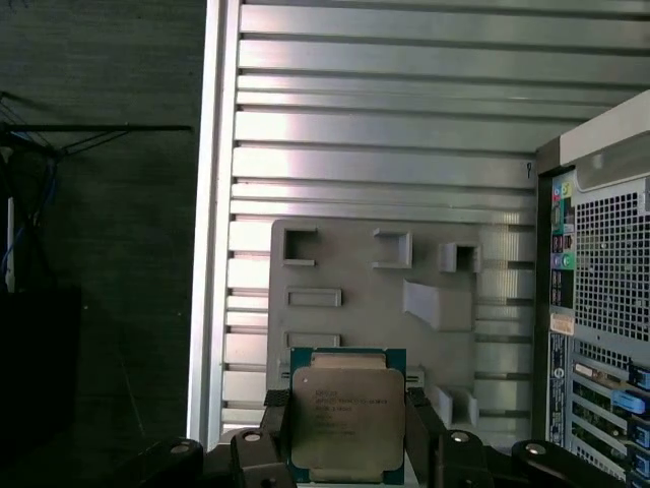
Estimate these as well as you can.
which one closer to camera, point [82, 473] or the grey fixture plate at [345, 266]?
grey fixture plate at [345, 266]

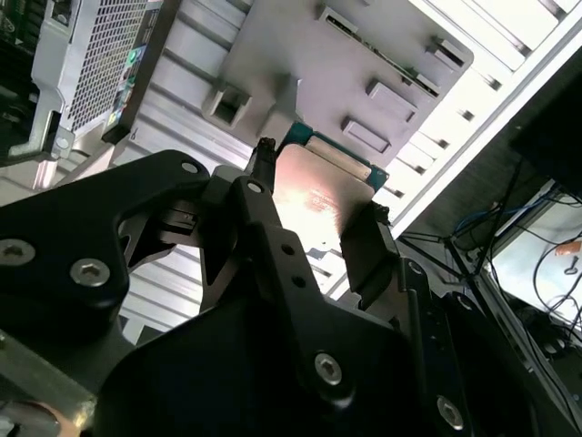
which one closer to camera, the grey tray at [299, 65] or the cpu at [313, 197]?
cpu

